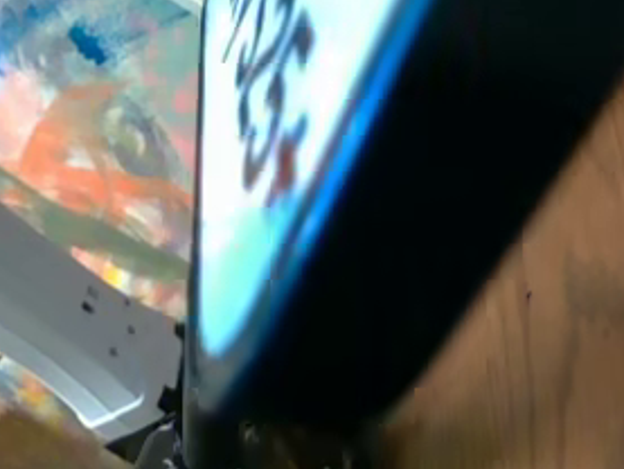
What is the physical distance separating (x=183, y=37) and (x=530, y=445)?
2.182 ft

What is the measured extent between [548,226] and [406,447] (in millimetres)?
162

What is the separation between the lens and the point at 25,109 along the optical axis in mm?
982

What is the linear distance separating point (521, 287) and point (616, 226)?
0.065m

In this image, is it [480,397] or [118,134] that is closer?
[480,397]

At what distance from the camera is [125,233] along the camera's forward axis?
113.7 centimetres

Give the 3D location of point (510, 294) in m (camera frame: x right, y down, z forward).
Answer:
(0.118, 0.036, 0.472)

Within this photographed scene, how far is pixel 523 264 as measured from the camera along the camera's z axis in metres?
0.478

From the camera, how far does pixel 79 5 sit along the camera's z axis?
0.868 meters

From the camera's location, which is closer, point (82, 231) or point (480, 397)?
point (480, 397)

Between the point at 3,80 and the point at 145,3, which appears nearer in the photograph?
the point at 145,3

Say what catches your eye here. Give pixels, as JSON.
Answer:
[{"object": "phone", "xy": [447, 59]}]

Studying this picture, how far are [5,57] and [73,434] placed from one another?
0.966 meters

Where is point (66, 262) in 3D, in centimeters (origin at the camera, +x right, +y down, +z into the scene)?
(-12.9, 1.5, 37.1)

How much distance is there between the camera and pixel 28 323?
0.352 metres

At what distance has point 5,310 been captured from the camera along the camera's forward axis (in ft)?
1.131

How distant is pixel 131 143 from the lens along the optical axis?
1.016 metres

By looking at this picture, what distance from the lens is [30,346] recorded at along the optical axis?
0.359 metres
